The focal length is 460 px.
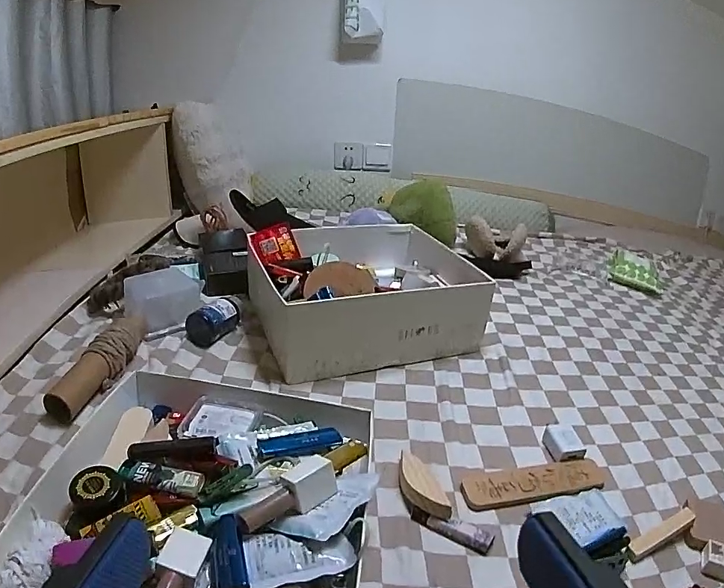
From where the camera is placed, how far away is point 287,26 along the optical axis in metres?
1.20

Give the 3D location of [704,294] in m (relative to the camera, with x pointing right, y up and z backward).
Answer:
(0.936, 0.054, -1.008)

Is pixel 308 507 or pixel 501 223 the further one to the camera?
pixel 501 223

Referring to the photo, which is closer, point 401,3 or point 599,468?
point 599,468

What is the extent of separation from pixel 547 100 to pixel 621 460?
1.19 meters

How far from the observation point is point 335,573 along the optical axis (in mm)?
259

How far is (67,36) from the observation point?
905 millimetres

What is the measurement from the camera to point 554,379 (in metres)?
0.61

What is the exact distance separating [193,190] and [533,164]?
101.2cm

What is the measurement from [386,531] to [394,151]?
46.92 inches

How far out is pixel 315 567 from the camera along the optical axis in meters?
0.26

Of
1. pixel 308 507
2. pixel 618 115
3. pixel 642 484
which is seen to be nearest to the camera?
pixel 308 507

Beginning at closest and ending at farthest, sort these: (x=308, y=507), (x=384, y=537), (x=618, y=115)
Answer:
(x=308, y=507), (x=384, y=537), (x=618, y=115)

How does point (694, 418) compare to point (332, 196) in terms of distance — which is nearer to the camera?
point (694, 418)

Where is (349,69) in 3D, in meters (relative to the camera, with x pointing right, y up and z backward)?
(-0.026, 0.678, -1.257)

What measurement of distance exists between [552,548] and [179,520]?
304mm

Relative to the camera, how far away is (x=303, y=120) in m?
1.32

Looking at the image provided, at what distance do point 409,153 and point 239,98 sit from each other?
537 mm

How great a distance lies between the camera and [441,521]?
36.6 centimetres

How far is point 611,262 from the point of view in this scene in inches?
43.50

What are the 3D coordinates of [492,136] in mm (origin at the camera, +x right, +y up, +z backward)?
(401, 501, -1334)

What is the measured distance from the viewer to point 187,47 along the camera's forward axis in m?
1.21

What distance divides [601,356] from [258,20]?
4.121ft
